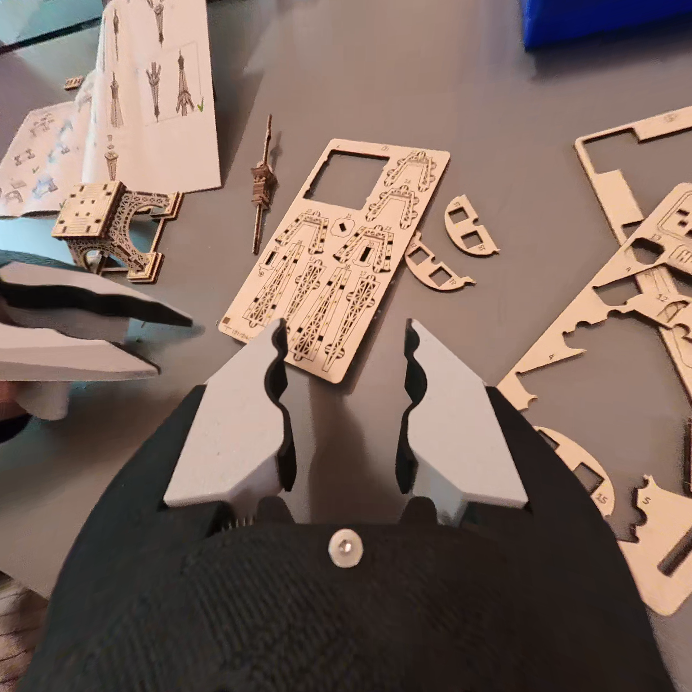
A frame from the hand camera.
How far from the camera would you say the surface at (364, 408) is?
Somewhere near 15.8 centimetres.
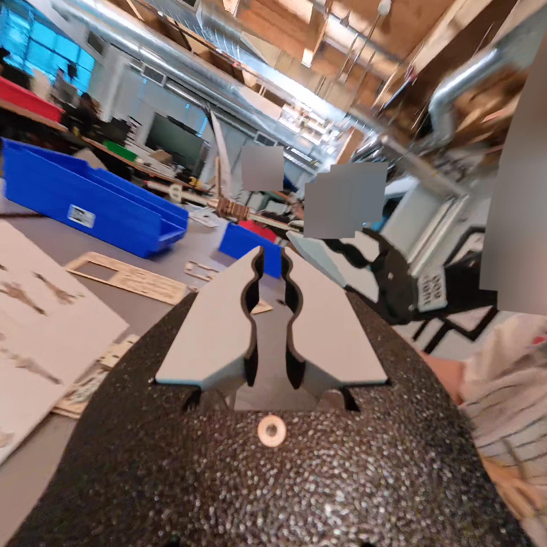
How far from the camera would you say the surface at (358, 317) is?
Somewhere near 8.5 centimetres.
